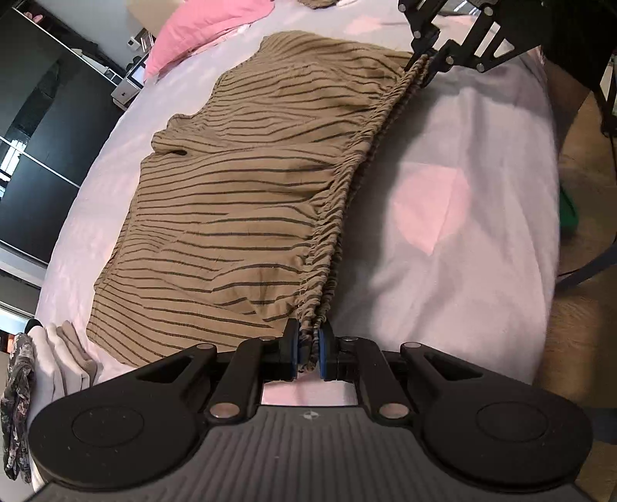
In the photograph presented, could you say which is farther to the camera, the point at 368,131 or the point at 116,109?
the point at 116,109

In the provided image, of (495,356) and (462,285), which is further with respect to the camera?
(462,285)

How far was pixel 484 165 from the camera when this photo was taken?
186 mm

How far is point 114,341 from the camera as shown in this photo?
0.267 metres

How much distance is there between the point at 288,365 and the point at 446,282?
0.126m

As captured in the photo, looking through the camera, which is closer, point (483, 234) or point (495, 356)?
point (495, 356)

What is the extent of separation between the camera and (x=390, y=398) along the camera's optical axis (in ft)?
0.211

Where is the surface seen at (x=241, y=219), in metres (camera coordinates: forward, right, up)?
(0.227, -0.054, 0.030)

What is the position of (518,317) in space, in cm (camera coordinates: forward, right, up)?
(14.2, 12.9, -3.7)

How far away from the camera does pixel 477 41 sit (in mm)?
150

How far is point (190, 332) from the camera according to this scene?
216 millimetres

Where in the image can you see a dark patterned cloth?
(15, 405)

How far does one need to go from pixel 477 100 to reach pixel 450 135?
5.8cm

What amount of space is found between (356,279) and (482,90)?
21.9 centimetres

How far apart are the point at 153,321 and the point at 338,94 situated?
282 millimetres

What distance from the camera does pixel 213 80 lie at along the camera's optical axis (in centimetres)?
56.8

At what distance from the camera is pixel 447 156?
0.203 m

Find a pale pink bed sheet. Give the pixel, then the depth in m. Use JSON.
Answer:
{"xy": [443, 201], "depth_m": 0.194}

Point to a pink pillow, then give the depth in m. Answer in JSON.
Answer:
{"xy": [201, 30], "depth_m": 0.784}

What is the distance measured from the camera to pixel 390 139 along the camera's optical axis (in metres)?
0.236
